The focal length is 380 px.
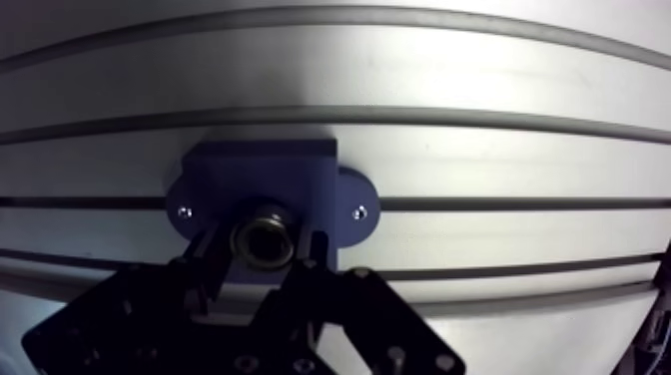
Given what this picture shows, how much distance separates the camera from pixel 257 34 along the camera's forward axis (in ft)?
0.554

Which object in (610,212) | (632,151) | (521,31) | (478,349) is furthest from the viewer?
(478,349)

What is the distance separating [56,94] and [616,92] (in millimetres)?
332

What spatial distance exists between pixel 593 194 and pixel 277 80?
20.3 centimetres

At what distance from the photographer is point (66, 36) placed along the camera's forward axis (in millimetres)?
164

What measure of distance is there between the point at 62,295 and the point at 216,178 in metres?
0.194

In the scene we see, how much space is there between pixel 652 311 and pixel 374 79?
0.320 m

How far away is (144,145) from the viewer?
195 mm

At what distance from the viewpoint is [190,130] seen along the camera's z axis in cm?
19.1

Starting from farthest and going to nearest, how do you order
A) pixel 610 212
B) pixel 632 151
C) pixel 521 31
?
1. pixel 610 212
2. pixel 632 151
3. pixel 521 31

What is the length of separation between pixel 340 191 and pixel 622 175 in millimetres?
185

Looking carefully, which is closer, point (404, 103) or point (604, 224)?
point (404, 103)

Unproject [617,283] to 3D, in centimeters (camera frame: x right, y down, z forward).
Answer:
(22.8, 6.9, 23.7)

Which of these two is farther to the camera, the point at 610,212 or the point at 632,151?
the point at 610,212

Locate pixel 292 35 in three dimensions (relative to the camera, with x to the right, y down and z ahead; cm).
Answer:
(-1.9, -7.7, 16.9)

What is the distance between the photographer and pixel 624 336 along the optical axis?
0.812 ft

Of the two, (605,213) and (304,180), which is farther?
(605,213)

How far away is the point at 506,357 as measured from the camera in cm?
25.3

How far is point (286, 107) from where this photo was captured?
0.189 m

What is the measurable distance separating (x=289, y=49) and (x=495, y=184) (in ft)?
0.433

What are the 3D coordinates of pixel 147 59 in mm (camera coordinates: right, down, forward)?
(-96, -72, 173)

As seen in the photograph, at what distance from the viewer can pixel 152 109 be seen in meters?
0.185

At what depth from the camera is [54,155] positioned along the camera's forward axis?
0.648 feet
